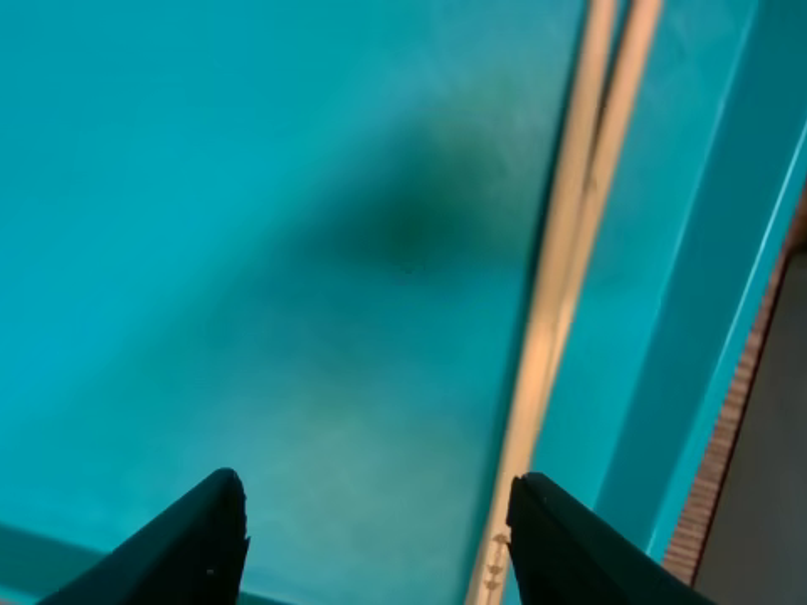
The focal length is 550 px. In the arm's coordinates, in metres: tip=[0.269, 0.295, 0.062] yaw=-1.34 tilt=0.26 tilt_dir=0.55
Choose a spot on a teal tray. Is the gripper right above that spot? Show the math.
Teal tray: at (192, 195)
Going straight down, the gripper lands at: (395, 381)
Error right in the picture ~ -0.059 m
Error up in the picture ~ 0.052 m
Picture right, in the arm's axes = (cos(yaw), sin(yaw)) = (cos(-1.34), sin(-1.34)) = (0.229, -0.973)
Picture up, in the arm's axes = (-sin(yaw), cos(yaw)) = (0.973, 0.229)
Move = error right * picture right + error up * picture up = -0.059 * (0.229, -0.973) + 0.052 * (0.973, 0.229) = (0.037, 0.069) m
New position = tip + move = (0.269, 0.295) + (0.037, 0.069) = (0.306, 0.364) m
Length of the move = sqrt(0.037**2 + 0.069**2) = 0.078 m
Lined up (within 0.02 m)? 0.078 >= 0.02, so no
